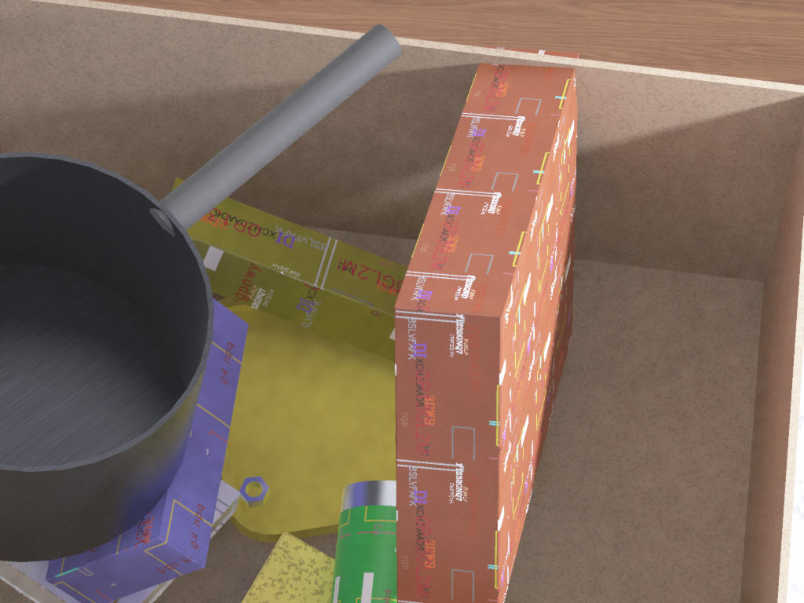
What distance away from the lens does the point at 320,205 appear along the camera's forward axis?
209.3 centimetres

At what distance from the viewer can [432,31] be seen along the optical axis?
2951 millimetres

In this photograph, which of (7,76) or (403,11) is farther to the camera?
(403,11)

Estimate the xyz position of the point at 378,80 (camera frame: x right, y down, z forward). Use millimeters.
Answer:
(-14, -133, 1964)

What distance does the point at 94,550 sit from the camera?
6.126ft

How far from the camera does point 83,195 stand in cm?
184.0

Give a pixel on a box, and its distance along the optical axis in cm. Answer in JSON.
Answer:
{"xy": [484, 334], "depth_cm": 169.0}

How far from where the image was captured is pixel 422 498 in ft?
5.741

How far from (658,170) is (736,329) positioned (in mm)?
137

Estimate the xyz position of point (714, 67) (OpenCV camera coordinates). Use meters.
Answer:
(0.282, -0.210, 2.942)

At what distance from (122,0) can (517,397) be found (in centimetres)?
126.1

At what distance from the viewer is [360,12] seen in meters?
2.960

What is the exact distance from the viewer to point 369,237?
2.115 m

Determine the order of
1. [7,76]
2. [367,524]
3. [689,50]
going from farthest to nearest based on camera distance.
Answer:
[689,50] > [7,76] > [367,524]

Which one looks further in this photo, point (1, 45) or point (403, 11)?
point (403, 11)

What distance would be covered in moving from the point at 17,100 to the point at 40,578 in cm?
31.1

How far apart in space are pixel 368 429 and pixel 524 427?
0.233 metres

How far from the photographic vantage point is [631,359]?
207.6cm
